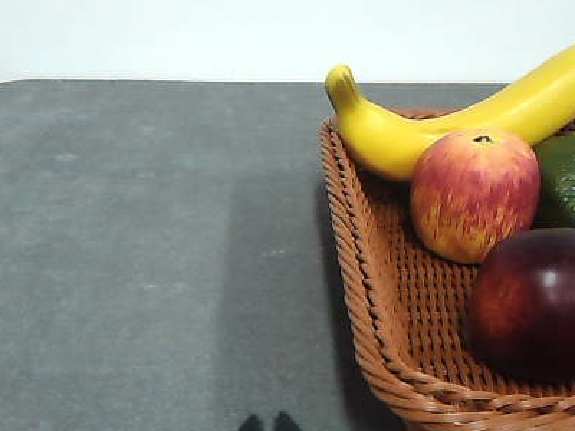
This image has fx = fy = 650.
- the red-and-yellow apple seen at (475, 193)_width: 0.067 meters.
- closest between the red-and-yellow apple seen at (475, 193) and the brown wicker basket seen at (373, 290): The brown wicker basket.
- depth reading for the banana seen at (490, 111): 0.403 meters.
